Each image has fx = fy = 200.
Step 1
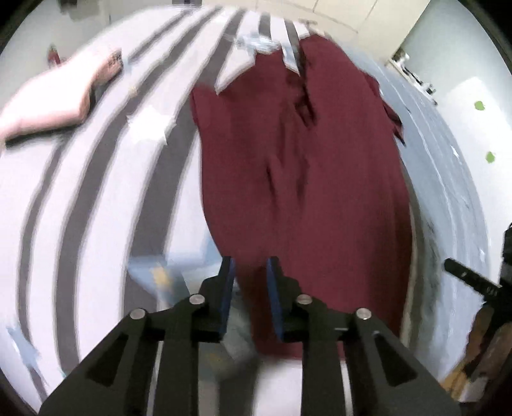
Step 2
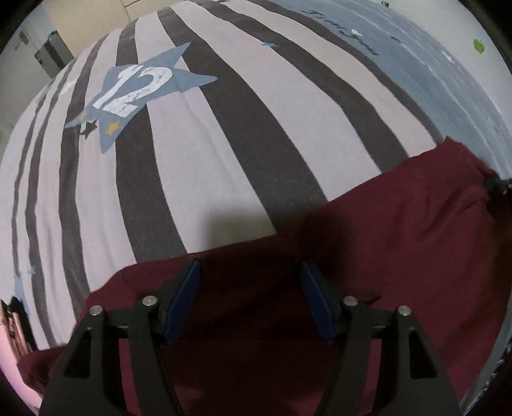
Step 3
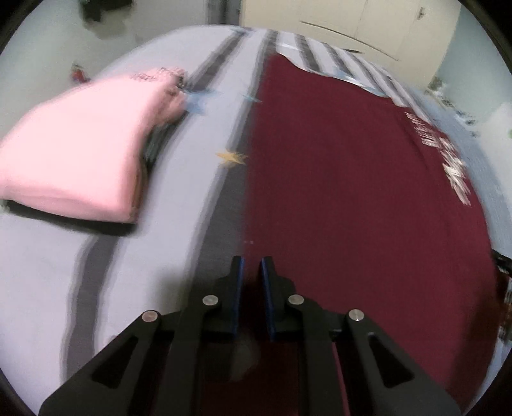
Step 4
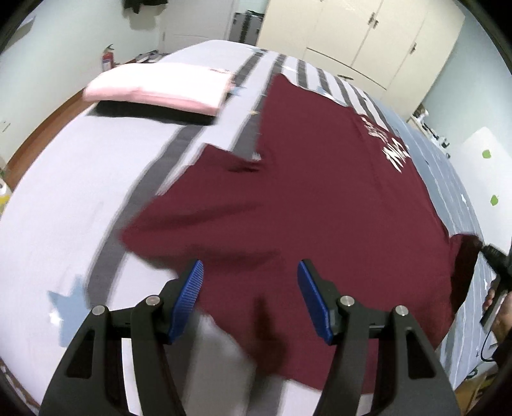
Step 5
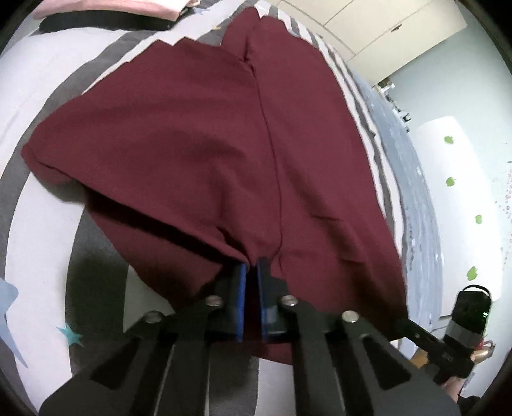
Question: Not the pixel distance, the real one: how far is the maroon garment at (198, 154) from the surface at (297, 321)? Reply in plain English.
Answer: Approximately 0.116 m.

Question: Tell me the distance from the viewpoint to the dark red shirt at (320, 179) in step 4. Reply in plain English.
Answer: It's about 0.308 m away.

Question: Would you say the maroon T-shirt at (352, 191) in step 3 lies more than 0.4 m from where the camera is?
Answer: no

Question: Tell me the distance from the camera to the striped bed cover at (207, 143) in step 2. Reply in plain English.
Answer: The depth is 0.172 m.

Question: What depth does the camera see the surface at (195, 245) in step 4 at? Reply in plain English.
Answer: 0.198 m, roughly.

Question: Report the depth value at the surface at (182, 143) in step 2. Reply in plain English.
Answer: I'd estimate 0.173 m.

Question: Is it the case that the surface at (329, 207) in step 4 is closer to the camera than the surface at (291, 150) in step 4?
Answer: yes

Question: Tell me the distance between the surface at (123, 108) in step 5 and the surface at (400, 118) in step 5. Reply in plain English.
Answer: 1.925 m

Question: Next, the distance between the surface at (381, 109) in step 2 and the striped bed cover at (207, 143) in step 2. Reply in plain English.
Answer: Roughly 0.213 m.

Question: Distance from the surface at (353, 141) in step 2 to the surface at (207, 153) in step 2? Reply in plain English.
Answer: Approximately 0.141 m.

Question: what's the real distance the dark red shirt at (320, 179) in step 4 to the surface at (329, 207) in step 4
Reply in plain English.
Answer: Roughly 0.053 m in a straight line.

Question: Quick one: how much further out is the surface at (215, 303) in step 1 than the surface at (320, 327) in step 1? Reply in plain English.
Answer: That's about 0.021 m.

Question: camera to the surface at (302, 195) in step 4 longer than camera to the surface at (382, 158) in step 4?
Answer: no

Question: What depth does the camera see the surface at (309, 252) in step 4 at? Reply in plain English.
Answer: I'd estimate 0.233 m.

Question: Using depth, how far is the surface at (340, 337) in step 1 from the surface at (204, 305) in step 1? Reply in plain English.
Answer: Somewhere around 0.062 m.

